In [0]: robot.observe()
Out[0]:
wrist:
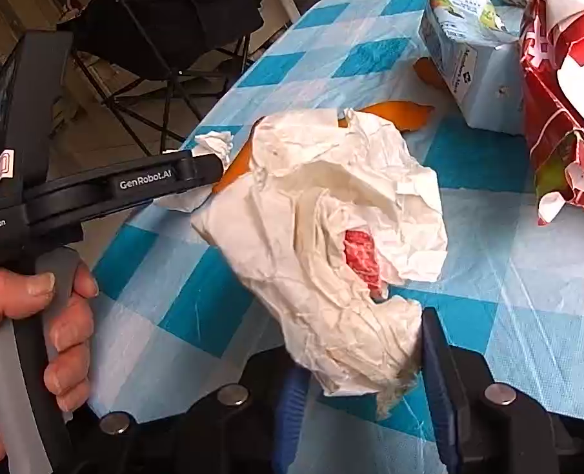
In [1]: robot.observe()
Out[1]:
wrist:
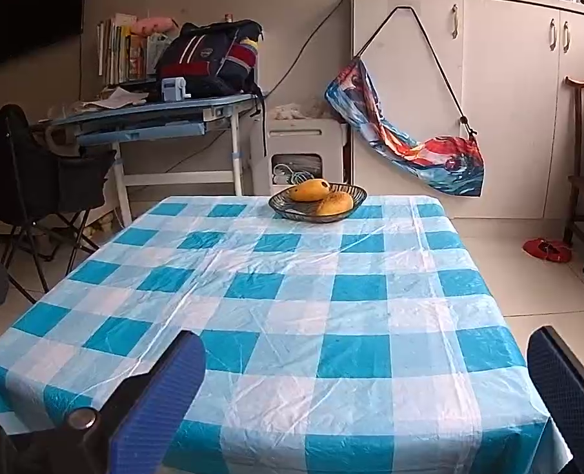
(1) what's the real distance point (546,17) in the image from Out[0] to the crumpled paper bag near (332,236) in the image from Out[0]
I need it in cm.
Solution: 12 cm
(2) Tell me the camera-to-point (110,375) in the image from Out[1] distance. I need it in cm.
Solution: 29 cm
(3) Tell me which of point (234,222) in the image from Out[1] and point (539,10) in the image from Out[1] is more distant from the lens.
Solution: Point (539,10) in the image from Out[1]
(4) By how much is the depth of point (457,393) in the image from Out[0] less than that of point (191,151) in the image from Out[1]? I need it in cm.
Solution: 166 cm
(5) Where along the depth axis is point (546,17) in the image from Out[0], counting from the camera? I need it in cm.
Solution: 12 cm
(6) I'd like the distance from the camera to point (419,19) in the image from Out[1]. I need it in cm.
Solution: 119 cm
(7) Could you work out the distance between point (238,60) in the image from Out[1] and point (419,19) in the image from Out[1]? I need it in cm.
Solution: 64 cm
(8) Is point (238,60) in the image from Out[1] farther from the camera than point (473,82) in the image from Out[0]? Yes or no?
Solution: Yes
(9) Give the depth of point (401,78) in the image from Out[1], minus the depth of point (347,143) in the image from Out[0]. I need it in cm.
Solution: 116 cm
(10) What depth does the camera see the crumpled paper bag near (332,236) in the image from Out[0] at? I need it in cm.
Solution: 10 cm
